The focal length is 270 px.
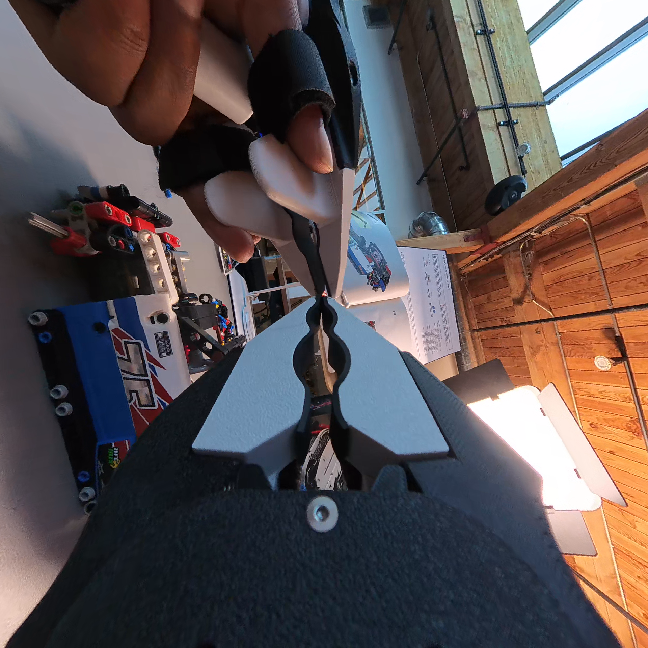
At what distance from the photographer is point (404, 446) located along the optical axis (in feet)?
0.214

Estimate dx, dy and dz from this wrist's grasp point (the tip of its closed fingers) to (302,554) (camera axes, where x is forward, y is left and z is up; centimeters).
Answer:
(-10.8, 0.4, -5.2)

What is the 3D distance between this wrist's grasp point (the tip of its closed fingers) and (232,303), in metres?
0.353

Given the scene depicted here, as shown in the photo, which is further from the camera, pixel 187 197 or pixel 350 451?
pixel 187 197

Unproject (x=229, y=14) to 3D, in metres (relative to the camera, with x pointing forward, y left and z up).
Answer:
(0.099, 0.034, 0.113)

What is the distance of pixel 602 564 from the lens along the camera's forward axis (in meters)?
2.671

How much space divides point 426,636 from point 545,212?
3.032 metres

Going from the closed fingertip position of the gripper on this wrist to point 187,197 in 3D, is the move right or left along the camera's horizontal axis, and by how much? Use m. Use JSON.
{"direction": "left", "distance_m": 0.067}

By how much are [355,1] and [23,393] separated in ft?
23.628

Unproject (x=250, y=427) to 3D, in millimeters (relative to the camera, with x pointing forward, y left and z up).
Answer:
(69, 19, -26)

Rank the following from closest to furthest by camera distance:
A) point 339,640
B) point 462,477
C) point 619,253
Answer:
point 339,640, point 462,477, point 619,253

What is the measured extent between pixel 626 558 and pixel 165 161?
4433mm

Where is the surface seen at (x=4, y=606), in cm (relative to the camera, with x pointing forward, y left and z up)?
(8.9, 10.5, -9.3)

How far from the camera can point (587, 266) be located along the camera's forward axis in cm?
250.6

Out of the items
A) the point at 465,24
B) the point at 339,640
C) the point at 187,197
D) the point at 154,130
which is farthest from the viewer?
the point at 465,24

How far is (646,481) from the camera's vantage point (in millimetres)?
2297

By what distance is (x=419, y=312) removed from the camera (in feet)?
2.158

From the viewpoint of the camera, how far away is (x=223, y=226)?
13.2 cm

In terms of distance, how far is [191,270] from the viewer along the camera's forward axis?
30.5 cm

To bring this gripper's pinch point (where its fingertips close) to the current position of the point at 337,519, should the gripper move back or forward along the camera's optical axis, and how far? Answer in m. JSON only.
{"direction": "back", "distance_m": 0.103}

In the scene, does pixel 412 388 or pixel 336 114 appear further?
pixel 336 114

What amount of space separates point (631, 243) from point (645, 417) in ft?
4.641

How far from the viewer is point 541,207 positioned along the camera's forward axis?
2241 mm

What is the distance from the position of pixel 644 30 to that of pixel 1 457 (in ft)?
16.582

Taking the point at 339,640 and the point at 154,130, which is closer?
the point at 339,640

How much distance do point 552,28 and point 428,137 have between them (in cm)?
164.9

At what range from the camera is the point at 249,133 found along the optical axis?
0.140m
